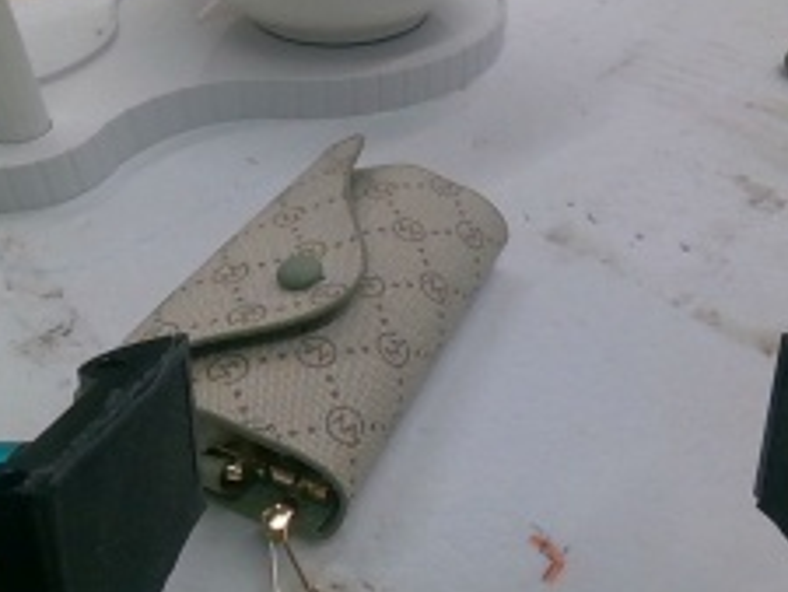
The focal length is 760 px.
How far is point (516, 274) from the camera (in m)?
0.223
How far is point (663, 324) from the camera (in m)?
0.209
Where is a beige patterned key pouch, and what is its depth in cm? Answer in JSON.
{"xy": [316, 310], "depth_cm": 16.3}
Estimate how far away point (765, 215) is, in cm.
24.6
